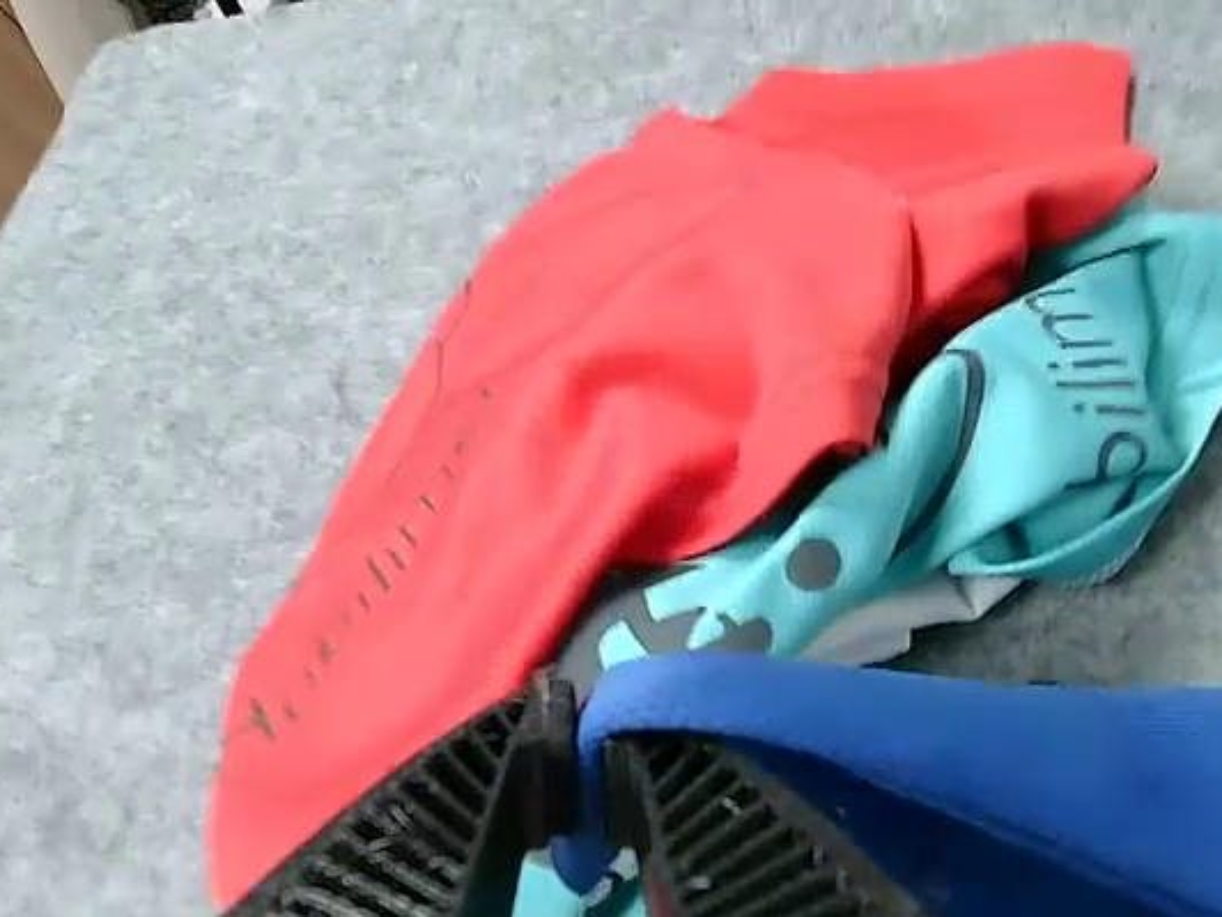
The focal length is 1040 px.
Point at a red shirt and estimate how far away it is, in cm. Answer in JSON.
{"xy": [676, 345], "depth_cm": 18.9}
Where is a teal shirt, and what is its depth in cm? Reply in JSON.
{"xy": [1043, 440], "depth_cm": 18.5}
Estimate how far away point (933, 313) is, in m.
0.188
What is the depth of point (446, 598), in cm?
19.9
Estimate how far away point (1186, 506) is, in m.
0.216
